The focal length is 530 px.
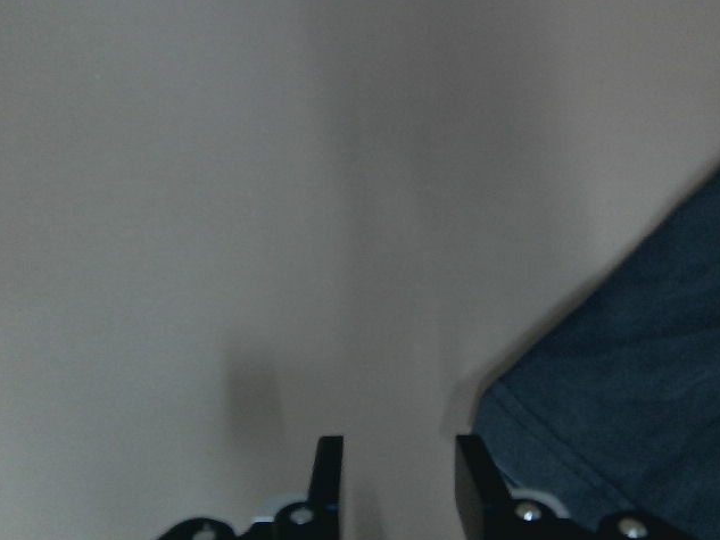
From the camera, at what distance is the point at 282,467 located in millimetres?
204

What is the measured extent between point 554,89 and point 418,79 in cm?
5.7

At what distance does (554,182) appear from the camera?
21.0cm

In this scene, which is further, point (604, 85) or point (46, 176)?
point (604, 85)

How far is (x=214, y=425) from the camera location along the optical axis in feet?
0.660

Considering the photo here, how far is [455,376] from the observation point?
0.213m

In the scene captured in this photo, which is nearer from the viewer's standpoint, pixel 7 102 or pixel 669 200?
pixel 7 102

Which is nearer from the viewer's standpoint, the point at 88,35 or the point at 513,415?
the point at 88,35

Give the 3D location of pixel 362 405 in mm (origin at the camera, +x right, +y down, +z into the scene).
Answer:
(1, 53, 207)

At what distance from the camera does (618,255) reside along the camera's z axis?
0.215 meters

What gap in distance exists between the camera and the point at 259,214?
19.8cm

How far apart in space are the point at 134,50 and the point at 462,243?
14.1 cm

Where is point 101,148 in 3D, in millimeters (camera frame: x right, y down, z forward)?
(-94, -44, 193)

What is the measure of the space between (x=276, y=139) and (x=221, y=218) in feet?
0.119

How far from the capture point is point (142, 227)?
195mm

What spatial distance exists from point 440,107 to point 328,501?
0.487 feet

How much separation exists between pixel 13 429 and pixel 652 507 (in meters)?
0.251

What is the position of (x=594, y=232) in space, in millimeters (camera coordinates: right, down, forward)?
(94, -15, 213)

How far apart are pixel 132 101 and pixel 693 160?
227 millimetres

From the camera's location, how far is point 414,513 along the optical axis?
208 mm

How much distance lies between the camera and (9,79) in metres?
0.192
